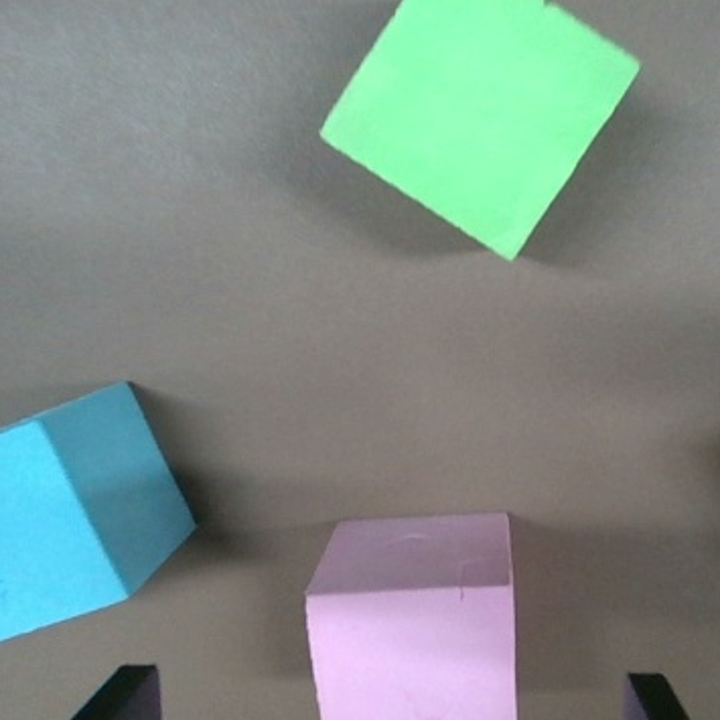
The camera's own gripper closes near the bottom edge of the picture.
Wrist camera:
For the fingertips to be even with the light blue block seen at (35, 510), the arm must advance 7.3 centimetres.
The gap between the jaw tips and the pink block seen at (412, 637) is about 7.5 centimetres.
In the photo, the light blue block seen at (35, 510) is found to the left of the gripper.
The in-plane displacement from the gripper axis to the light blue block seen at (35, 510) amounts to 11.2 centimetres left and 2.7 centimetres up.
